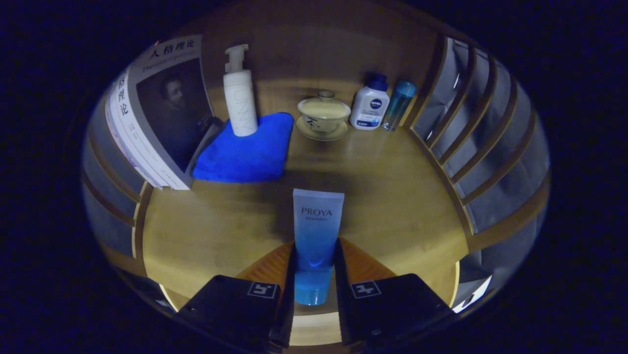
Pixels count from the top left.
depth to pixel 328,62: 0.18 meters
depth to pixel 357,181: 0.20 meters
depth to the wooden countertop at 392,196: 0.19 meters
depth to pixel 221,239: 0.13 meters
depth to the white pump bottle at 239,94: 0.17 meters
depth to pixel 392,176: 0.22 meters
